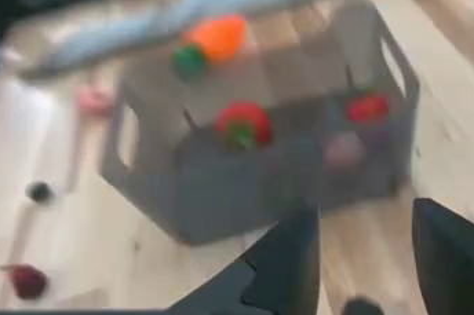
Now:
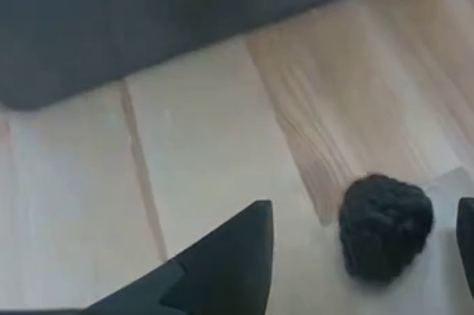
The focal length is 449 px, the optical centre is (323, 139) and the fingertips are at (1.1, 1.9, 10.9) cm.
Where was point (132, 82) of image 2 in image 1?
[247, 235]
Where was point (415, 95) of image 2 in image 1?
[388, 260]
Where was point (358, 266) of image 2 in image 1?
out of view
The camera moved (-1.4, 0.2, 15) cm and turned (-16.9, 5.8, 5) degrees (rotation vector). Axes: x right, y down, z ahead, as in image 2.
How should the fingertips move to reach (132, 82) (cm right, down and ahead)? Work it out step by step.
Match in image 1: (247, 235)
Lens distortion: small
Corrected for the turn = (247, 235) rotated by (16.9, -5.8, -5) degrees = (204, 110)
Parallax in x = 204 - 132 = 72 px
Pixels from centre = 204 - 323 = -119 px
Depth = (focal length · move right - pixels from centre · move ahead) / parallax = (449 · (-1.4) - (-119) · 15) / 72 = (-628.6 - (-1785)) / 72 = 1156.4 / 72 = 16.1 cm
Right of the camera = (x - centre x) · depth / focal length = (132 - 323) · 16.1 / 449 = -6.8 cm
Down from the camera = (y - centre y) · depth / focal length = (82 - 139) · 16.1 / 449 = -2.0 cm
Offset = (right, down, depth) - fingertips = (-6.8, -2.0, 16.1) - (1.1, 1.9, 10.9) = (-7.9, -3.9, 5.2) cm
Between the fingers? no
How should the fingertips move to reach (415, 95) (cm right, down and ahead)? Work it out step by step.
Match in image 1: (388, 260)
Lens distortion: small
Corrected for the turn = (388, 260) rotated by (16.9, -5.8, -5) degrees = (345, 120)
Parallax in x = 345 - 415 = -70 px
Pixels from centre = 345 - 323 = 22 px
Depth = (focal length · move right - pixels from centre · move ahead) / parallax = (449 · (-1.4) - 22 · 15) / (-70) = (-628.6 - 330) / (-70) = -958.6 / (-70) = 13.7 cm
Right of the camera = (x - centre x) · depth / focal length = (415 - 323) · 13.7 / 449 = 2.8 cm
Down from the camera = (y - centre y) · depth / focal length = (95 - 139) · 13.7 / 449 = -1.3 cm
Offset = (right, down, depth) - fingertips = (2.8, -1.3, 13.7) - (1.1, 1.9, 10.9) = (1.7, -3.2, 2.8) cm
Between the fingers? no
